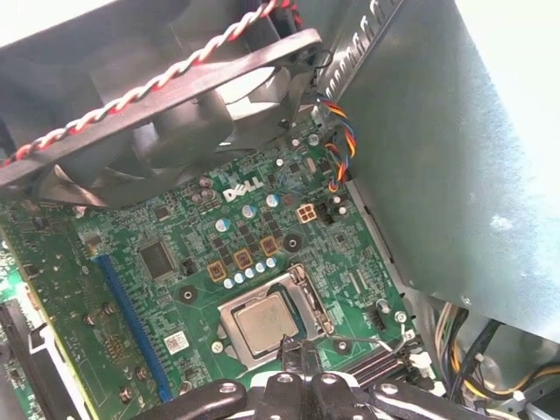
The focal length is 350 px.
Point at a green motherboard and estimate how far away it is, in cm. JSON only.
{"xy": [248, 257], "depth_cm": 22.3}
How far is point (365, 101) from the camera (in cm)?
17.3
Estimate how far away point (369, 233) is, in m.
0.237
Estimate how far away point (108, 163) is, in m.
0.125
